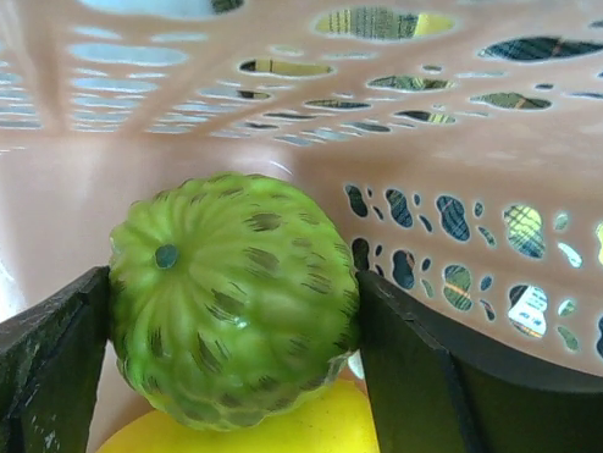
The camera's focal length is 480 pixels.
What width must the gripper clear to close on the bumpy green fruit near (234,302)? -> 66 mm
